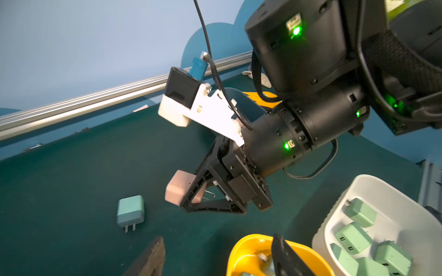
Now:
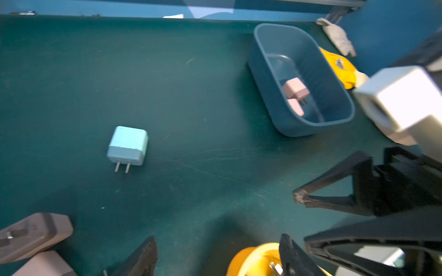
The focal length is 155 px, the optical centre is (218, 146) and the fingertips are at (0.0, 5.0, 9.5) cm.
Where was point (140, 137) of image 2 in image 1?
[137, 200]
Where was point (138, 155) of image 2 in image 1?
[140, 214]
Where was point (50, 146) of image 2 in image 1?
[74, 233]
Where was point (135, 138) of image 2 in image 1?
[134, 203]
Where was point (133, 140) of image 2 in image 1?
[133, 205]
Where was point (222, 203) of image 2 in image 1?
[211, 226]
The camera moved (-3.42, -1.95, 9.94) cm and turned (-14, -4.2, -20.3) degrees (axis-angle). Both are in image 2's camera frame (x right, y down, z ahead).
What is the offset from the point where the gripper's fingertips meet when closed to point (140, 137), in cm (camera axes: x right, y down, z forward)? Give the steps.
Same point in image 1: (137, 200)
Lens distortion: small
Without the rotation = (137, 200) rotated by (14, 4.2, 20.3) degrees = (147, 133)
Disparity in x = 147 - 140 = 7 px, too small to triangulate
Estimated depth ~ 21.1 cm
Right of the camera = (x - centre x) * depth / focal length = (140 - 218) * 21.1 / 155 = -10.6 cm
Down from the camera = (y - centre y) * depth / focal length = (137 - 146) * 21.1 / 155 = -1.2 cm
Offset = (right, down, depth) - fingertips = (-10.6, -1.2, 21.1) - (0.0, 5.0, 9.5) = (-10.6, -6.2, 11.6) cm
Between the fingers? no
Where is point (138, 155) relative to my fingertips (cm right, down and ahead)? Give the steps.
Same point in image 1: (140, 214)
Lens distortion: small
Without the rotation = (140, 214) rotated by (14, 4.2, 20.3) degrees = (146, 146)
Disparity in y = 146 - 155 = -9 px, too small to triangulate
Estimated depth ~ 20.2 cm
Right of the camera = (x - centre x) * depth / focal length = (138 - 218) * 20.2 / 155 = -10.4 cm
Down from the camera = (y - centre y) * depth / focal length = (155 - 146) * 20.2 / 155 = 1.2 cm
Offset = (right, down, depth) - fingertips = (-10.4, 1.2, 20.2) - (0.0, 5.0, 9.5) = (-10.4, -3.8, 10.7) cm
Between the fingers? no
